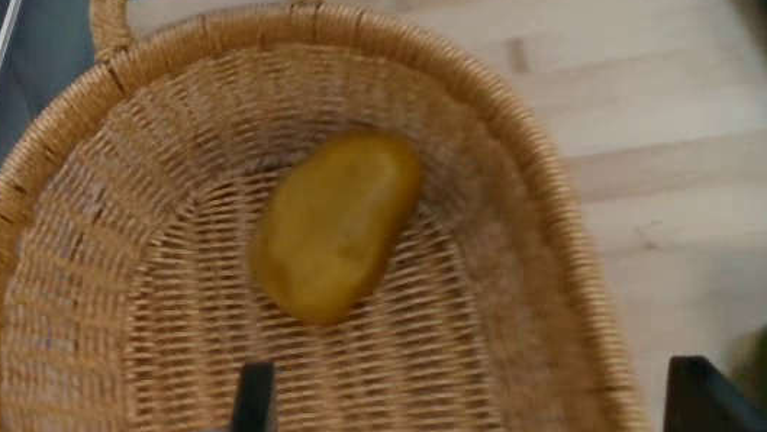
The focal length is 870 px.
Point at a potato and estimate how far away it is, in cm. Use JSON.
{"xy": [335, 225], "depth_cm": 37.0}
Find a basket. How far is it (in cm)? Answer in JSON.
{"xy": [29, 197], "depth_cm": 40.6}
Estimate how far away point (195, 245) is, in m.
0.438
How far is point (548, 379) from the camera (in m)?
0.371
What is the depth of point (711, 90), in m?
0.413
